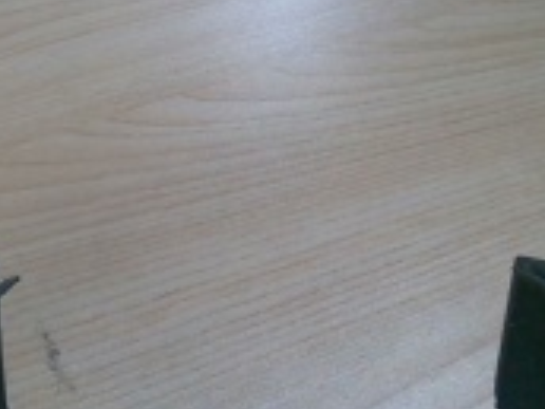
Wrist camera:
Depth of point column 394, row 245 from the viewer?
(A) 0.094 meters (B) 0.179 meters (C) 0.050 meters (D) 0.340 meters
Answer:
(B) 0.179 meters
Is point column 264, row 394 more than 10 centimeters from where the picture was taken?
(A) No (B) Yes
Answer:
(B) Yes
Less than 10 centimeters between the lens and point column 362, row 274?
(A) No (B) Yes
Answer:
(A) No
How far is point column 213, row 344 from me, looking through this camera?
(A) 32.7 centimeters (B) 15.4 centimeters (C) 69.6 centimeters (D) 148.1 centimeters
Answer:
(B) 15.4 centimeters
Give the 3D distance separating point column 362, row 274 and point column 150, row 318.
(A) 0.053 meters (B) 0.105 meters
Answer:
(A) 0.053 meters
